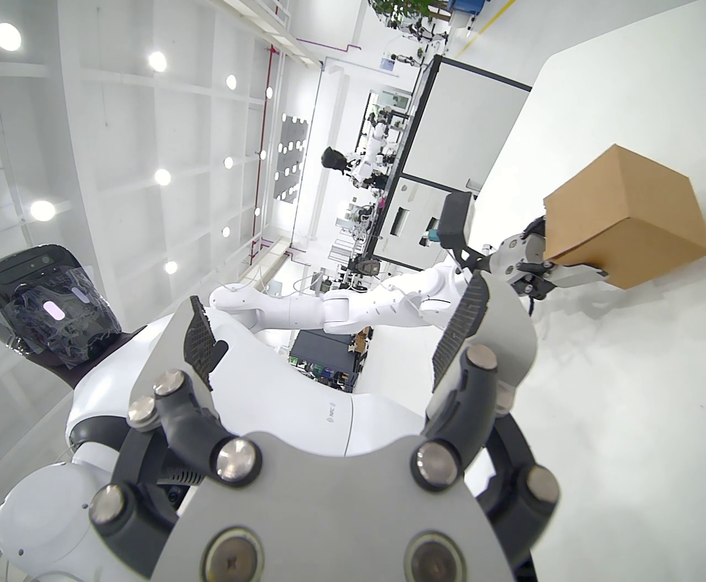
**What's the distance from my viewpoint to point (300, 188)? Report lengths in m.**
6.452 meters

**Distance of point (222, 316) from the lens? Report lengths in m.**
0.525 meters

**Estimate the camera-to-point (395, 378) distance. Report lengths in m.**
3.076 meters

